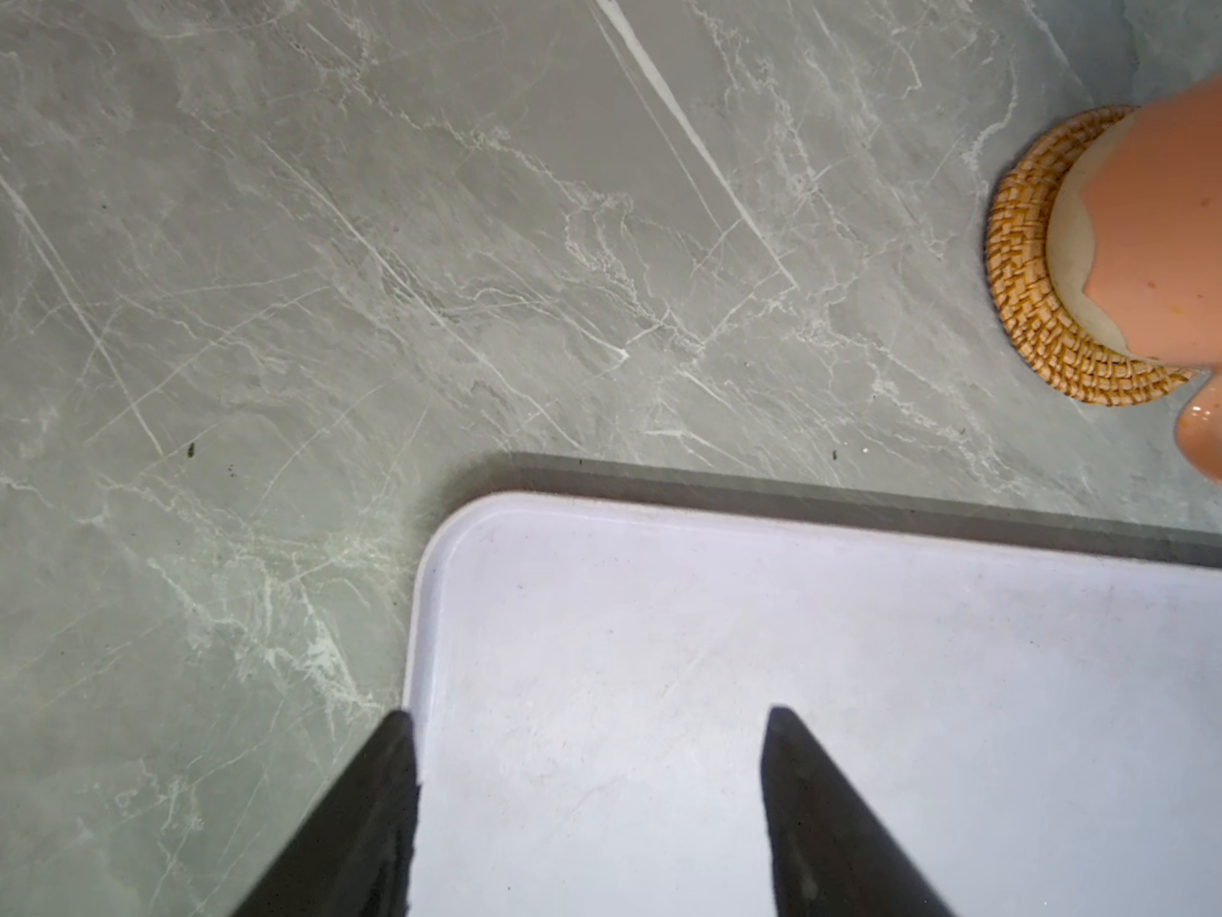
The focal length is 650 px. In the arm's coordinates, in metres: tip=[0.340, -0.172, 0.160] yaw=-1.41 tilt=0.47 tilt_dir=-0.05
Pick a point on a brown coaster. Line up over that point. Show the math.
Brown coaster: at (1090, 372)
Where the gripper would land: (554, 524)
Error right in the image ≈ 0.207 m
Error up in the image ≈ 0.052 m
Image right, in the arm's axes = (cos(yaw), sin(yaw)) = (cos(-1.41), sin(-1.41)) = (0.160, -0.987)
Image up, in the arm's axes = (-sin(yaw), cos(yaw)) = (0.987, 0.160)
Move = error right × image right + error up × image up = 0.207 × (0.160, -0.987) + 0.052 × (0.987, 0.160) = (0.084, -0.196) m
New position = tip + move = (0.340, -0.172) + (0.084, -0.196) = (0.424, -0.368) m
Length of the move = √(0.084² + (-0.196)²) = 0.213 m
Lined up before moving (within 0.02 m)? 0.213 ≥ 0.02, so no
